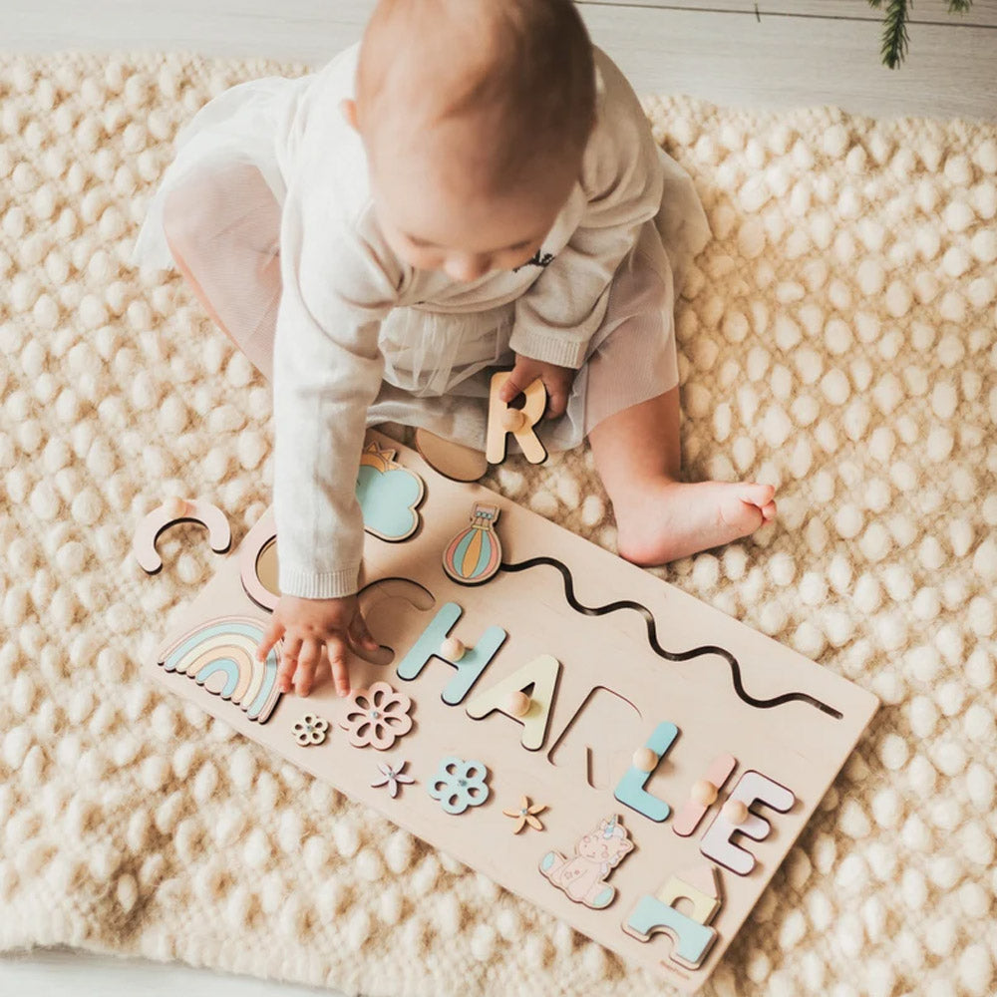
Q1. Let me know the depth of the wooden cloud piece located at 388,495. (in metres) Leave out the unit.
A1. 1.32

Q2. distance camera the spot at 613,774
(in metres) Leave out the unit.
A2. 1.24

Q3. Say how far the spot at 127,657 is from the wooden cloud piece located at 388,495. (in metres) Leave out the unit.
A3. 0.22

Q4. Work out how far the wooden rainbow piece located at 228,663 is from the unicorn figure piece located at 590,863. (in metres) Leave out the unit.
A4. 0.29

